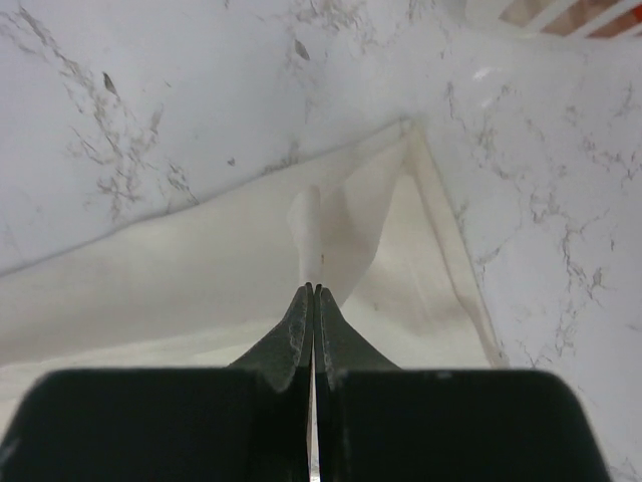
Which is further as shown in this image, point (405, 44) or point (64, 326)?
point (64, 326)

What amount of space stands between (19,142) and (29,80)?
41 mm

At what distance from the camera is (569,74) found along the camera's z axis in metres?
0.221

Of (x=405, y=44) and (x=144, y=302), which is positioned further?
(x=144, y=302)

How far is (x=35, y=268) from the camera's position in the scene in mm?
279

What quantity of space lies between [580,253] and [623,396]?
0.099 m

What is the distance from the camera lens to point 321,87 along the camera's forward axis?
0.778 feet

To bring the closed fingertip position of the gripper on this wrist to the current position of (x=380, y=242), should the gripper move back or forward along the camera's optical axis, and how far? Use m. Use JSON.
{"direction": "forward", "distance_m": 0.099}

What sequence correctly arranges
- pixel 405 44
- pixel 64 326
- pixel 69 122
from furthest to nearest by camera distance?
pixel 64 326 → pixel 69 122 → pixel 405 44

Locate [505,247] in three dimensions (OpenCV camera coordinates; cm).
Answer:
(11.5, 0.3, 24.1)

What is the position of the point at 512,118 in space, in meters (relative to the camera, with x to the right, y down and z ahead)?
(0.113, -0.072, 0.228)

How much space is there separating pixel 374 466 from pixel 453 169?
0.753 feet

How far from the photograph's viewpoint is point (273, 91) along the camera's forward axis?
241 mm

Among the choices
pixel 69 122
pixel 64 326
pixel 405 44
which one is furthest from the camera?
pixel 64 326

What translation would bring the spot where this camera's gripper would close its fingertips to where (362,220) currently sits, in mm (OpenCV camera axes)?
(29, -34, 95)

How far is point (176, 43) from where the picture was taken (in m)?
0.243

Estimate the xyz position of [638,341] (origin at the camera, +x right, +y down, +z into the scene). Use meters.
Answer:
(0.198, 0.062, 0.241)

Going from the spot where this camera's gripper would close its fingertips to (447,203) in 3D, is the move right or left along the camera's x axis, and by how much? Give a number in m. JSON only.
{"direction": "right", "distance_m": 0.081}

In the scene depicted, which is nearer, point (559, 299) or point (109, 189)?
point (559, 299)

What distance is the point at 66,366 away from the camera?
28.7 centimetres

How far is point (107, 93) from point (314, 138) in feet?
0.456

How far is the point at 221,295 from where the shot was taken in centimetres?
26.6

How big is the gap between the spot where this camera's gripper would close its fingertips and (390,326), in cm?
12.3

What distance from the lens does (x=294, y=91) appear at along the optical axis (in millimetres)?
239

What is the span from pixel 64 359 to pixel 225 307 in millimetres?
132

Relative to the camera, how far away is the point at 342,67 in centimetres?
23.4

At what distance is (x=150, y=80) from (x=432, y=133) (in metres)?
0.180
